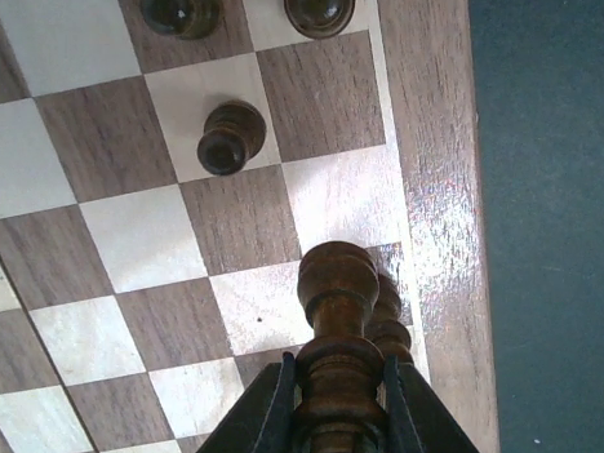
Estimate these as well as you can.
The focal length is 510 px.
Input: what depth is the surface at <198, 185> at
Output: About 14.5 centimetres.
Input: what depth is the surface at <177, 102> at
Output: About 13.5 centimetres.
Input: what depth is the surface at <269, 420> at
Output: About 7.0 centimetres.
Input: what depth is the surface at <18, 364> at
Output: About 17.2 centimetres.
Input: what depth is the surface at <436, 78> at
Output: About 13.1 centimetres.
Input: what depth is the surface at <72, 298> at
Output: About 16.1 centimetres.
